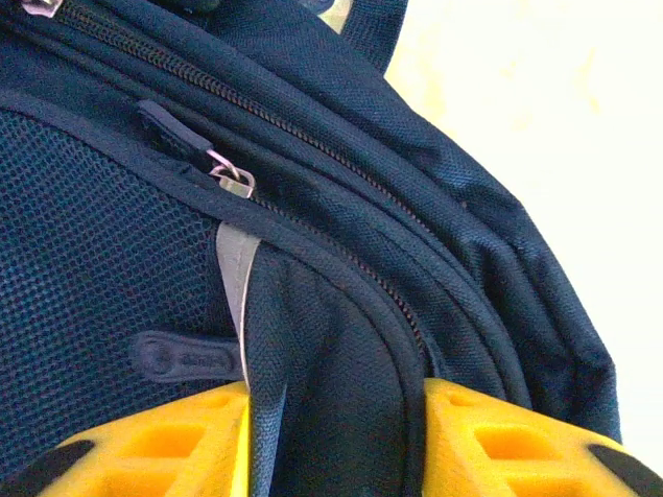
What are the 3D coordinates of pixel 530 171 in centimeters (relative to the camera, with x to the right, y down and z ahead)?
(7.8, -3.0, 15.9)

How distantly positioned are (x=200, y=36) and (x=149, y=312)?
0.08 metres

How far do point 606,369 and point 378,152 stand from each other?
87 mm

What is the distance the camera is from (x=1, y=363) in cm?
9.4

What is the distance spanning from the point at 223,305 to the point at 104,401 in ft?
0.12

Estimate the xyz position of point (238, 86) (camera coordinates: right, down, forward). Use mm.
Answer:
(-25, -44, 112)

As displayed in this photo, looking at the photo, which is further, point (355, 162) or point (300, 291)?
point (355, 162)

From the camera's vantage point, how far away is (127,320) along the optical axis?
9.6 centimetres

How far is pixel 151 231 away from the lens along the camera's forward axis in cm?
9.6

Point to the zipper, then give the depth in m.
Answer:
[292,129], 0.111 m

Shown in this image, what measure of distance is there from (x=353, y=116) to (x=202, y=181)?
0.153ft

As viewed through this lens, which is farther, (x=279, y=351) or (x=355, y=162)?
(x=355, y=162)

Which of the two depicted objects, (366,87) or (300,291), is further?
(366,87)

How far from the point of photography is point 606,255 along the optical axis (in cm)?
15.4

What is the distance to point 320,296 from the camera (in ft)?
0.30

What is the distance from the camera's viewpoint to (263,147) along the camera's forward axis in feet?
0.36

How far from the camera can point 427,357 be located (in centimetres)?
9.4

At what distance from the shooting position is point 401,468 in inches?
3.38
